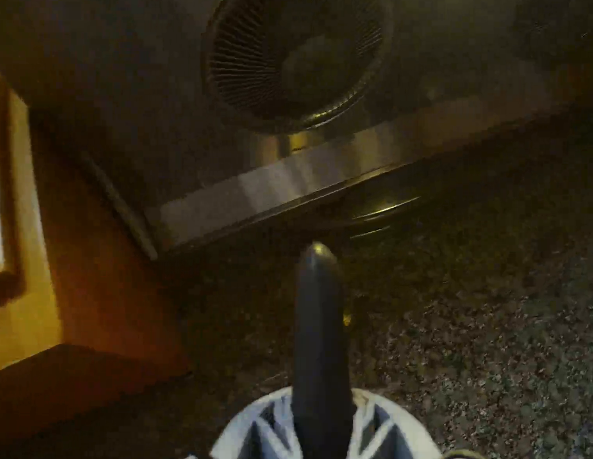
- So is the spot at (150, 378) further from the camera than 0.23 meters, would you say? (Y/N)
= Y.
- Would the spot at (102, 140) be farther from the viewpoint than the spot at (508, 66)? (Y/N)
= N.
- Compare the depth of the spot at (72, 114) and the spot at (524, 335). Which is farther?
= spot at (524, 335)
- How far away does the spot at (588, 406) sit from the point where this was shot? I need it in m. Number only.
= 0.439
- How far does the spot at (564, 278) lie from the point of view of this shot? I need it in m. Number only.
= 0.517
- How far from the spot at (150, 378) is the spot at (508, 66)? I need it in m. Number only.
= 0.645
